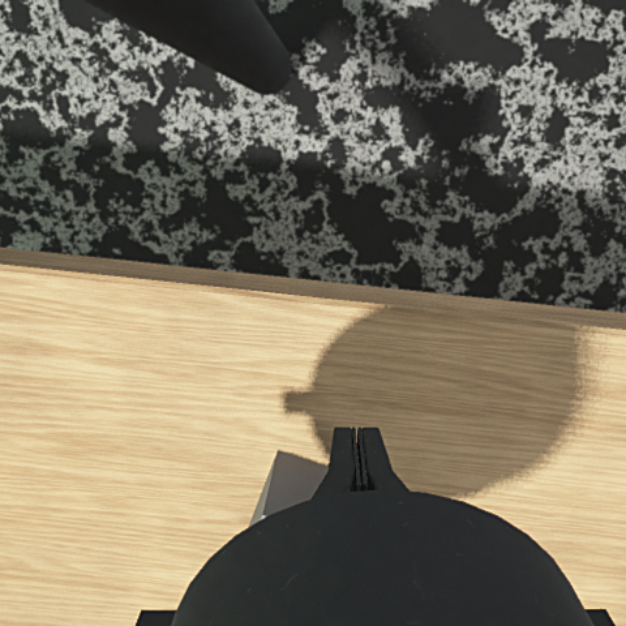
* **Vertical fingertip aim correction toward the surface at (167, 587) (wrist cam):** Down
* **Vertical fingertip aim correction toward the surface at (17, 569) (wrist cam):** Down
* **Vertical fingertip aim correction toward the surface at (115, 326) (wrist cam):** Up
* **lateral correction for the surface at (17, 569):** Left
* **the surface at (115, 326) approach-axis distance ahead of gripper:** 3.8 centimetres
